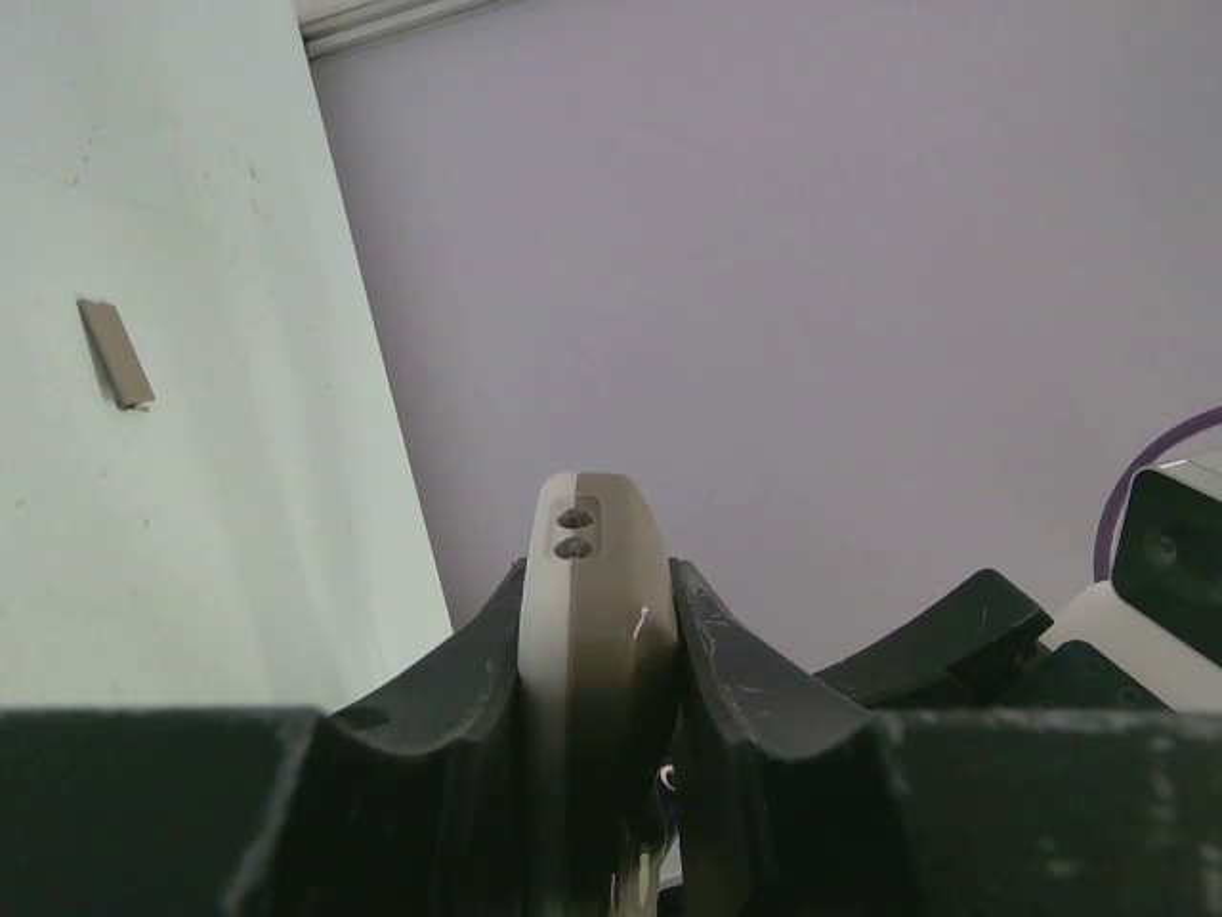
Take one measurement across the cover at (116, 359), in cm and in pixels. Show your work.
Actual span ≈ 6.1 cm
Opposite edges: (91, 299), (139, 410)
Span in pixels = sqrt((139 - 91)^2 + (410 - 299)^2) = 121 px
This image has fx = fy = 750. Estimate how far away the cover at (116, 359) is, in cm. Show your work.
Depth = focal length * actual span / span in pixels = 750 * 6.1 / 121 = 37.8 cm
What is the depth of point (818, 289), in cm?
77.8
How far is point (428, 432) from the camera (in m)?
0.83
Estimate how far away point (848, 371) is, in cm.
78.1
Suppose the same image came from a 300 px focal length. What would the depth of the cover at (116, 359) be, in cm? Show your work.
Depth = focal length * actual span / span in pixels = 300 * 6.1 / 121 = 15.1 cm
